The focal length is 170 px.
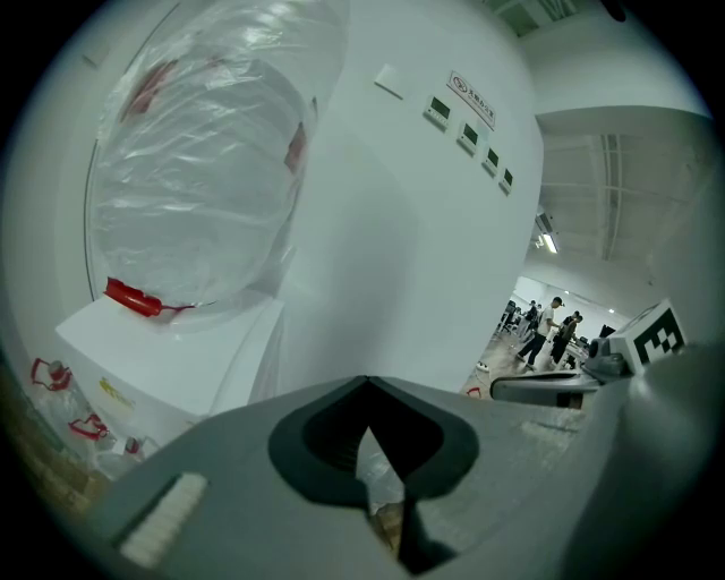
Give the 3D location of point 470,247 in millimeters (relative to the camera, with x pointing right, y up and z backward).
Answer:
(353, 144, -505)

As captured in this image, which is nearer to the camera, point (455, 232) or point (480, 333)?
point (455, 232)

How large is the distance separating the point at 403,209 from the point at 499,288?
0.587 m

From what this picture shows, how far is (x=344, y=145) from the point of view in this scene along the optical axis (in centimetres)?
30.0

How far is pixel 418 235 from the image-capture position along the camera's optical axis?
428 millimetres

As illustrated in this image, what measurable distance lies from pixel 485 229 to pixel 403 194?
350 millimetres

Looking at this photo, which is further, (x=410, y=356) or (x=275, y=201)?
(x=410, y=356)

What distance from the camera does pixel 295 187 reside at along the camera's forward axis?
0.219 m

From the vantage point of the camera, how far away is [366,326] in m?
0.468

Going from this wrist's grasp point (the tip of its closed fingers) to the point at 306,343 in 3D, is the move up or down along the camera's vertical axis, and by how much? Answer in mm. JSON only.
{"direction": "down", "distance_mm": 85}

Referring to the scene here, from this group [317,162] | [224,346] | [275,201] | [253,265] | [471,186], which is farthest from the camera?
[471,186]

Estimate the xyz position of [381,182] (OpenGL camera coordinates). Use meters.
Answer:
(0.039, 0.249, -0.354)

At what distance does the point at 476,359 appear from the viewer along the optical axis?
0.771 m

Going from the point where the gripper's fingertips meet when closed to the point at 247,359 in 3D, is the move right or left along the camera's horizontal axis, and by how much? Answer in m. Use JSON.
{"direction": "left", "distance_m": 0.135}

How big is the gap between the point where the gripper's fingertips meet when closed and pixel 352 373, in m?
0.451

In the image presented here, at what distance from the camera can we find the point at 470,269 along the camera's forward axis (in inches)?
21.08

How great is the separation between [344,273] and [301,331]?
0.591ft

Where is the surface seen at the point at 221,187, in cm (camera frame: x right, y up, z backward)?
(-11.7, 8.5, -10.3)

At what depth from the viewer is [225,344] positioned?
0.153m

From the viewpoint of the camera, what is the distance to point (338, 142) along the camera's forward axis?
29.3 cm

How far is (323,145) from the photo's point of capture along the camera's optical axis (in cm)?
28.7

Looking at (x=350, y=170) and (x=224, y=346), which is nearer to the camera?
(x=224, y=346)

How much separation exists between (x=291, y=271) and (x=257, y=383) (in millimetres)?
251

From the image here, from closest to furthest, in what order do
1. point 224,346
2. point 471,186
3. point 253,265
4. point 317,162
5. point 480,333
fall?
point 224,346
point 253,265
point 317,162
point 471,186
point 480,333

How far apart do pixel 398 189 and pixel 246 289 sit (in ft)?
1.320

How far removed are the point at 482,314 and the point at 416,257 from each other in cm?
45.9

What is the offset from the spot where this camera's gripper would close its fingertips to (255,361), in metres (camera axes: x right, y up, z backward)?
(-0.128, -0.025, -0.052)
